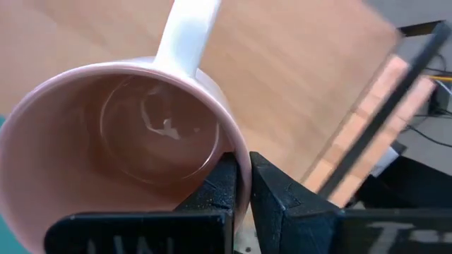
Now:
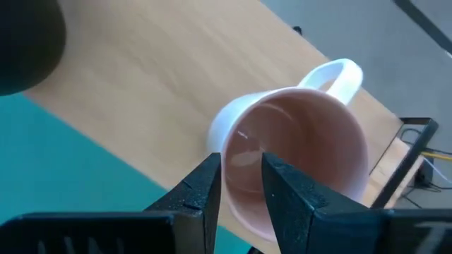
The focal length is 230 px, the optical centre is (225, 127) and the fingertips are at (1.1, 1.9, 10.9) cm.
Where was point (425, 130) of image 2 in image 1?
[431, 41]
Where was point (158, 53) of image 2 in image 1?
out of view
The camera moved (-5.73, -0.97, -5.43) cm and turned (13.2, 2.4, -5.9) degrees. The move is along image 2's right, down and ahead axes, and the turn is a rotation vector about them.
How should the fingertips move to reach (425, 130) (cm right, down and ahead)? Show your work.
In image 1: (431, 41)
Lens distortion: small
With the camera's turn undone = (431, 41) rotated by (-13.2, -2.4, 5.9) degrees = (410, 118)
Disparity in x = 410 − 425 = -15 px
Pixels from centre = 410 − 225 = 185 px
Depth = (focal length × move right − pixels from centre × move ahead) / disparity = (230 × (-5.73) − 185 × (-5.43)) / (-15) = (-1317.9 − (-1004.55)) / (-15) = -313.35 / (-15) = 20.9 cm
Right of the camera ≈ 18.3 cm
Down from the camera ≈ 0.3 cm
From the fingertips = (right, down, depth) − fingertips = (18.3, 0.3, 20.9) − (1.1, 1.9, 10.9) = (17.2, -1.6, 10.0) cm
Would closing now pinch that exact spot? no
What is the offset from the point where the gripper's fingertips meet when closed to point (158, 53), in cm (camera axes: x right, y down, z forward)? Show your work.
In image 1: out of view, so can't triangulate
Depth ≈ 20.7 cm
Right of the camera = (x − centre x) × depth / focal length = (158 − 225) × 20.7 / 230 = -6.0 cm
Down from the camera = (y − centre y) × depth / focal length = (53 − 127) × 20.7 / 230 = -6.7 cm
From the fingertips = (right, down, depth) − fingertips = (-6.0, -6.7, 20.7) − (1.1, 1.9, 10.9) = (-7.1, -8.6, 9.8) cm
Would closing now pinch that exact spot? no
